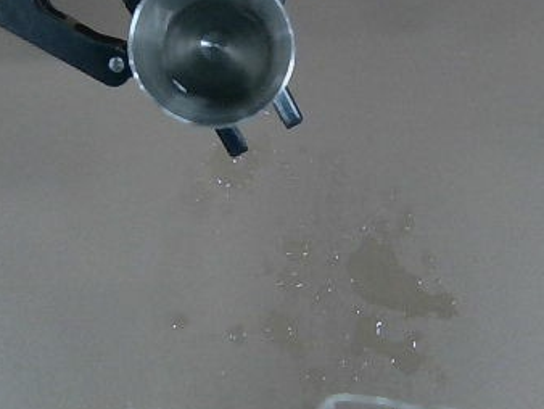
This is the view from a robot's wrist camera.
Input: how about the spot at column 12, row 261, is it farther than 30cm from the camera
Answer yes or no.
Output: yes
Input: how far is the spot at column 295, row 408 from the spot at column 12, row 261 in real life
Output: approximately 18.6cm
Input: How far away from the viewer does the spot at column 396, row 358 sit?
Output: approximately 43.5cm
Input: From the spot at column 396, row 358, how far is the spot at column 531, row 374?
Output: approximately 7.9cm
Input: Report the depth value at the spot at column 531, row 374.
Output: approximately 42.9cm
